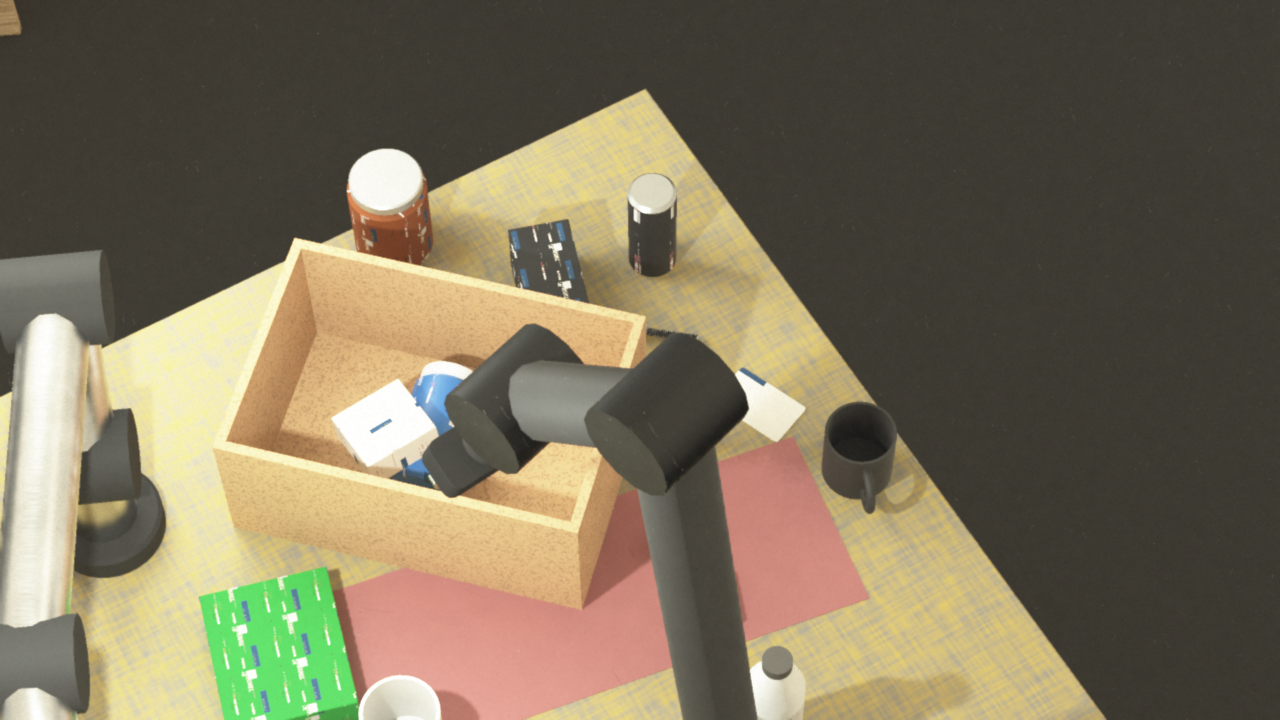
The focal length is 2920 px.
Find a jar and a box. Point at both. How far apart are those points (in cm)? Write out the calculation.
Jar: pixel (390, 207), depth ≈ 312.9 cm
Box: pixel (280, 650), depth ≈ 295.2 cm
Difference in the image plane ≈ 46.7 cm
Depth difference = 312.9 - 295.2 = 17.7 cm
Total distance = √(difference in the image plane² + depth difference²) = √(46.7² + 17.7²) = 49.9 cm
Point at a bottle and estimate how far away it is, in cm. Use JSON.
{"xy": [778, 686], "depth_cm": 279.8}
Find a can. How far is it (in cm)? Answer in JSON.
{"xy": [652, 224], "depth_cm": 313.8}
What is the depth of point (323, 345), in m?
3.185
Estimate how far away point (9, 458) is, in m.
2.767
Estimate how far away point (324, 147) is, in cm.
435.5
